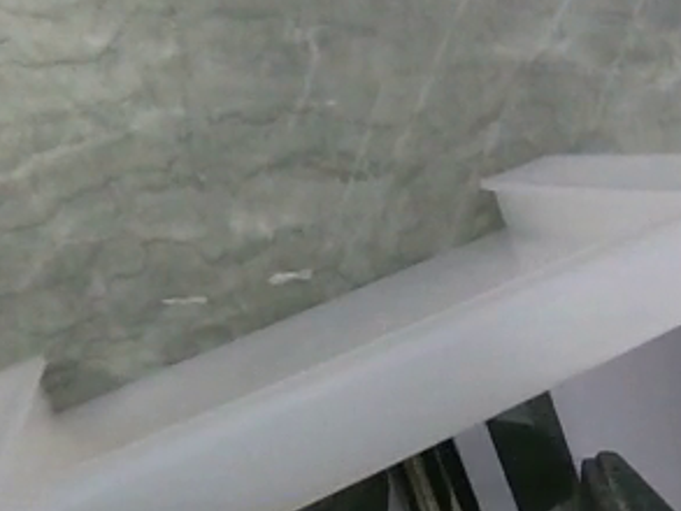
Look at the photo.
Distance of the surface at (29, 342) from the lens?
0.152 meters

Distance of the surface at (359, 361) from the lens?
0.084 meters

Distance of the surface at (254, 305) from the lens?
0.158 meters

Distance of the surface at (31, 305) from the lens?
0.151 meters

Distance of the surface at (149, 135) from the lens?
0.152 meters

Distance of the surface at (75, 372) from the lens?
0.153 meters

